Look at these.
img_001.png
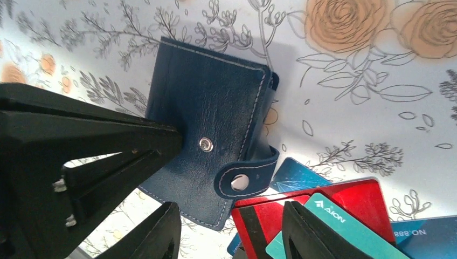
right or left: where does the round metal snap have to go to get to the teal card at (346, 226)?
right
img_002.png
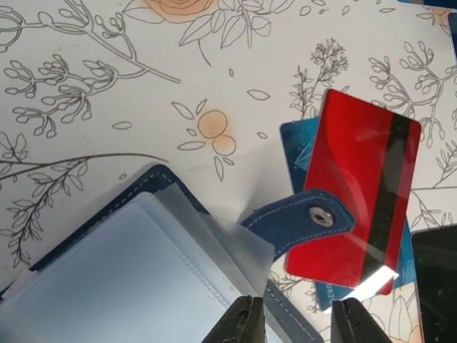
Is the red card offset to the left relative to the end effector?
nope
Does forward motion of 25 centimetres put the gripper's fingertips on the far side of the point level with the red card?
yep
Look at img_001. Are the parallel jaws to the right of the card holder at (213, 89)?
yep
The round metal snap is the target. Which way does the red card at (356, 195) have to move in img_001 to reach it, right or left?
left
